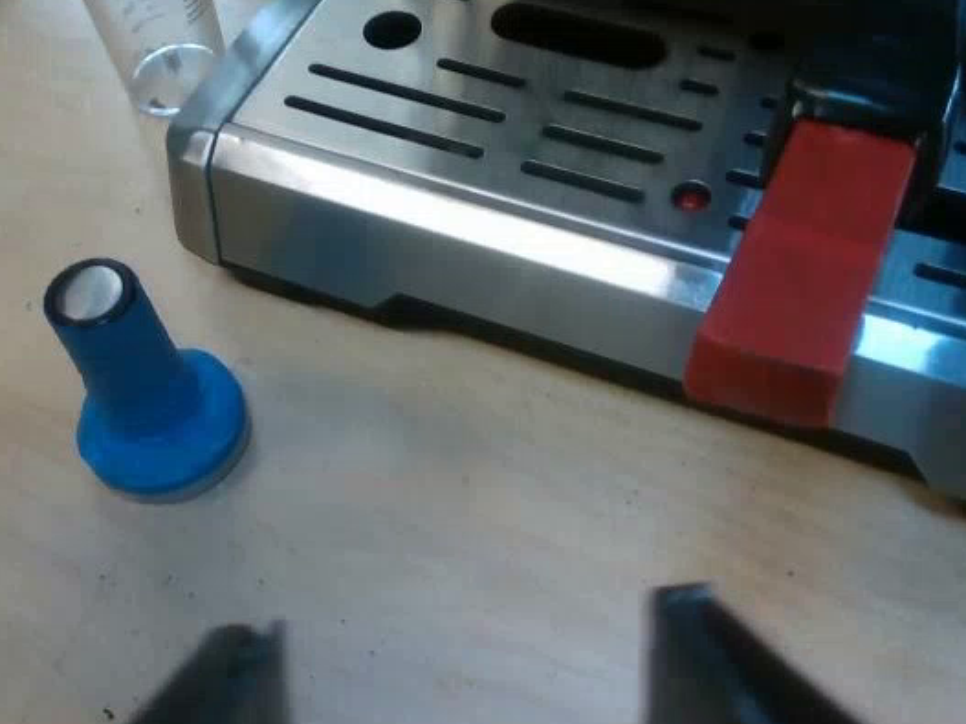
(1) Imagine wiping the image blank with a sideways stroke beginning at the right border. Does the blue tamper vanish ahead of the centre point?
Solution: no
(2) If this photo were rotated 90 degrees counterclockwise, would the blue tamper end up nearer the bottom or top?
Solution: bottom
